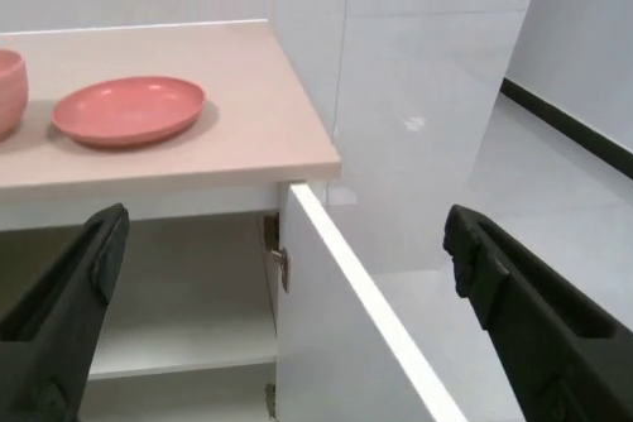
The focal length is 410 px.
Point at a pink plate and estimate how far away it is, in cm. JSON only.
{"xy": [129, 111], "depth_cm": 48.6}
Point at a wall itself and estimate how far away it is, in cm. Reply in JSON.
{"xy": [589, 62], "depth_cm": 158.8}
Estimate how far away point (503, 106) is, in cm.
190.2
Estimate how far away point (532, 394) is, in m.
0.08
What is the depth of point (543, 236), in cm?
131.9
